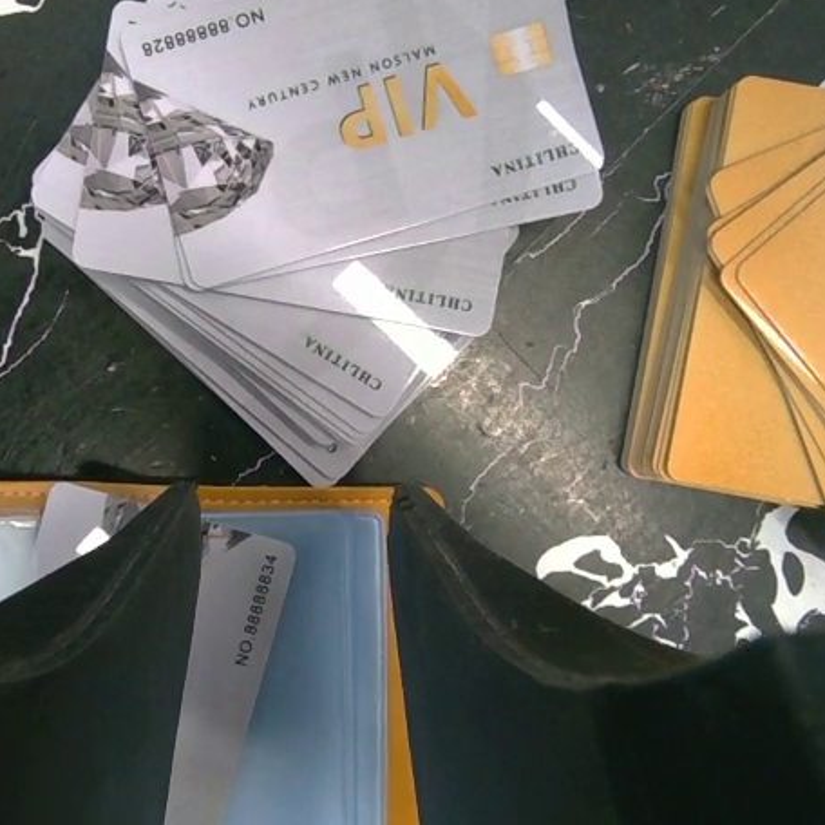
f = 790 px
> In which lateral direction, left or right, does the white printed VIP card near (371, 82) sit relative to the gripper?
right
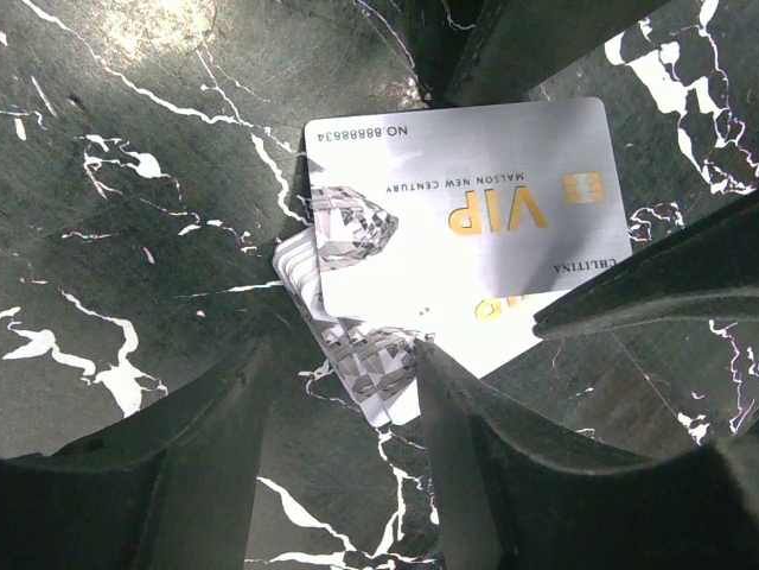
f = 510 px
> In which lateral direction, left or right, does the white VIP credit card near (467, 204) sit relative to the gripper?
right
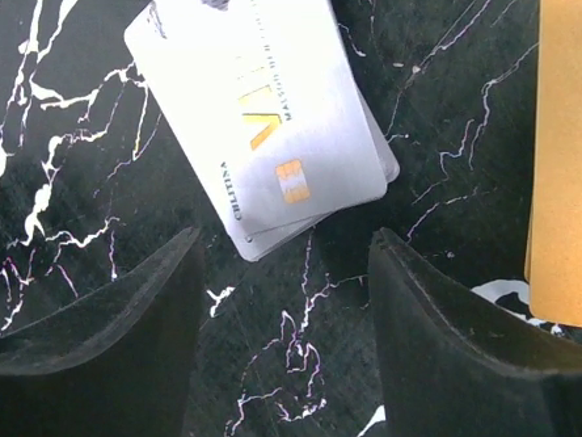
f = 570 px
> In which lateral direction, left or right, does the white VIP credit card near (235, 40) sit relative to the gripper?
left
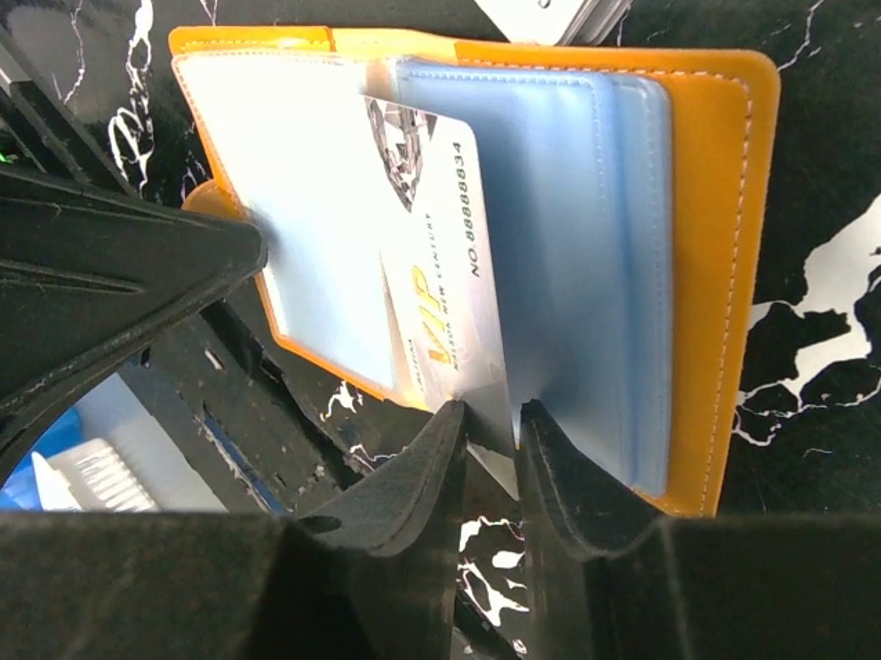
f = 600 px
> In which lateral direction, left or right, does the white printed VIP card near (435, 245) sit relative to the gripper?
left
